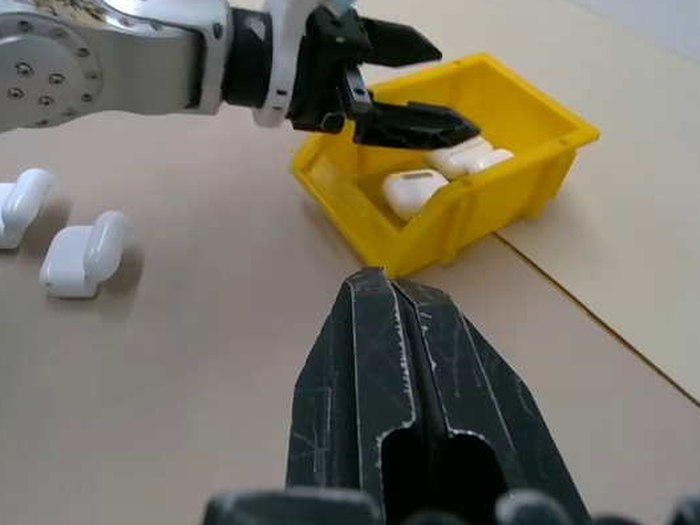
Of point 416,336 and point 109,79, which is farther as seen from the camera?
point 109,79

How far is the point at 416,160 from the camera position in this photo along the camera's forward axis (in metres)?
0.41

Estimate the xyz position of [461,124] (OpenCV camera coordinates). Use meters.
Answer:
(0.066, -0.081, 0.307)

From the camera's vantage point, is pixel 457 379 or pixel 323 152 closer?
pixel 457 379

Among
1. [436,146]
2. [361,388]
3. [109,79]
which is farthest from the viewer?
[436,146]

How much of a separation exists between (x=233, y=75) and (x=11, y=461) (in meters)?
0.22

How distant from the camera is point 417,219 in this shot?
0.985ft

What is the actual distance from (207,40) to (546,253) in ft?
0.82

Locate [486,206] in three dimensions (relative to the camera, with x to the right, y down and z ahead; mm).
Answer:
(86, -35, 329)

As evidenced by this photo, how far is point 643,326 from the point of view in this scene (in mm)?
323

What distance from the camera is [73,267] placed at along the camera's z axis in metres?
0.30

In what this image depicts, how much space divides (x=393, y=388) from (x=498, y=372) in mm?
15

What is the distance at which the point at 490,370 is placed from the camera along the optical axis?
68 millimetres

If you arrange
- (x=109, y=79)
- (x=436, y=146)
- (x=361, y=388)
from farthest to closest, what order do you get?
(x=436, y=146), (x=109, y=79), (x=361, y=388)

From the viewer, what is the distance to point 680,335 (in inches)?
12.58

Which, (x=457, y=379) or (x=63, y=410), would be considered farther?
(x=63, y=410)

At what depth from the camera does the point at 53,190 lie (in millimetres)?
360

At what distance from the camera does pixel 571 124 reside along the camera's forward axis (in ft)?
1.14

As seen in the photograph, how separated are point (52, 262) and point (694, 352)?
1.259 feet

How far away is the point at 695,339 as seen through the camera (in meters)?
0.32

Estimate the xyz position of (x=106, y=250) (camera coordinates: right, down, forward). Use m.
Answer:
(-0.140, -0.007, 0.301)

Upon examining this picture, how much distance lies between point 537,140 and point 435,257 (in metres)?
0.12

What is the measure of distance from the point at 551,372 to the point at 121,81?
271mm
